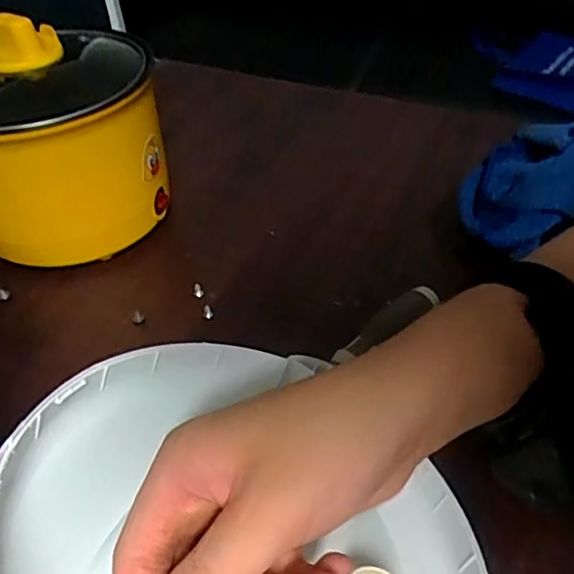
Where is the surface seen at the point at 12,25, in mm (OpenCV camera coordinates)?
(-186, -176, 405)

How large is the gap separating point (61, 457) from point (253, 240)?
271 mm

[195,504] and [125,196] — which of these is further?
[125,196]

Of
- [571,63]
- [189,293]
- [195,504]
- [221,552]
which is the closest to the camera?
[221,552]

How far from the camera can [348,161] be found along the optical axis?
577 mm

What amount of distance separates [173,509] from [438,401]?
0.098 meters

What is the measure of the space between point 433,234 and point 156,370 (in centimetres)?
34.0

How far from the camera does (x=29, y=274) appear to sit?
18.03 inches

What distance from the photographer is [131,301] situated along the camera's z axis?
16.95 inches

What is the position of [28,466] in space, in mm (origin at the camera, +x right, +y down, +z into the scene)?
(-108, 75, 243)

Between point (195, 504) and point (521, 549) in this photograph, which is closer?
point (195, 504)

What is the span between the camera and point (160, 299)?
0.427m

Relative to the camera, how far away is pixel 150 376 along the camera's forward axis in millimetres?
300

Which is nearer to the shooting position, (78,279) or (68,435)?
(68,435)

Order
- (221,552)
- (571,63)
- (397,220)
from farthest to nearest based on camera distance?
1. (571,63)
2. (397,220)
3. (221,552)

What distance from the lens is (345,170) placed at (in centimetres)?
57.1

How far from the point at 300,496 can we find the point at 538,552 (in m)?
0.173

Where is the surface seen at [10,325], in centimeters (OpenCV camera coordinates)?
(-20.6, 2.9, 43.8)

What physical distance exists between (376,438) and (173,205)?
1.181 ft

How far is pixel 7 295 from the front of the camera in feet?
1.466

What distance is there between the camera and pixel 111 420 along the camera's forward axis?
284 millimetres

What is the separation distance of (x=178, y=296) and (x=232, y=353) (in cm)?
12.1

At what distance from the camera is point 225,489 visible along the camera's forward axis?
0.188 metres
